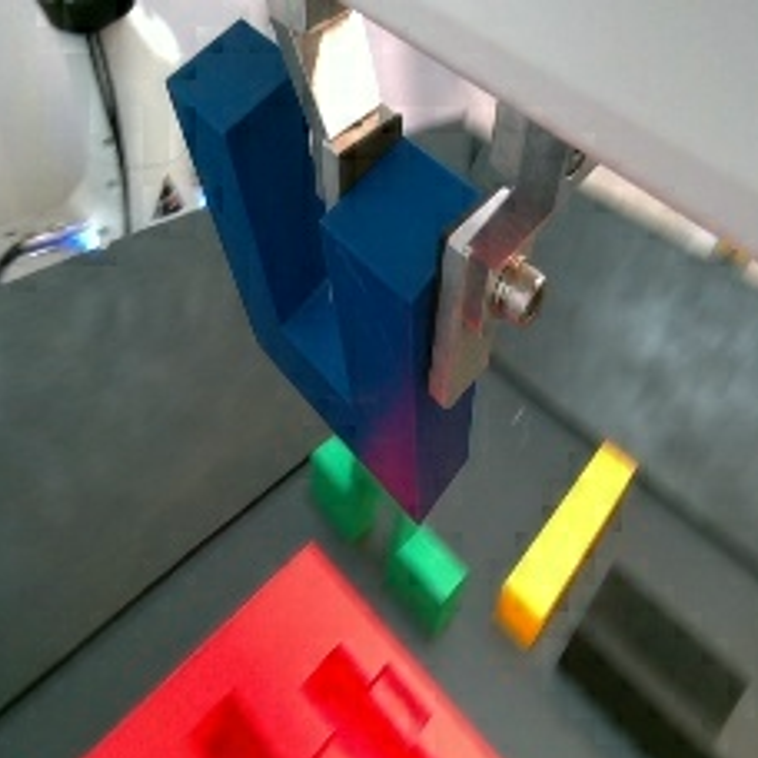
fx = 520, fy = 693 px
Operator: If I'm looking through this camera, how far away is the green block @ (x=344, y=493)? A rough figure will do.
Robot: Roughly 0.46 m from the viewpoint.
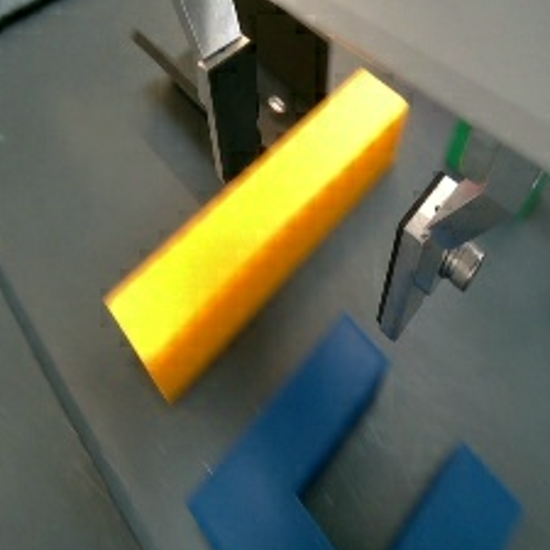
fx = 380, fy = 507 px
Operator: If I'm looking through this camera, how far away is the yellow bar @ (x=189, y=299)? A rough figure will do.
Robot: Roughly 0.19 m from the viewpoint.
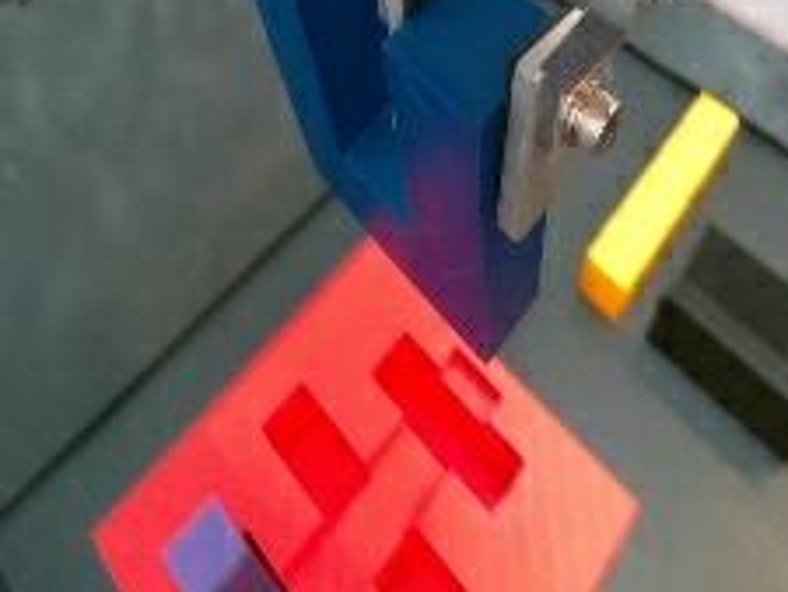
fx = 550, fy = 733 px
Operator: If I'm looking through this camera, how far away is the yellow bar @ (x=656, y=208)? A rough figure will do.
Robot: Roughly 0.46 m from the viewpoint.
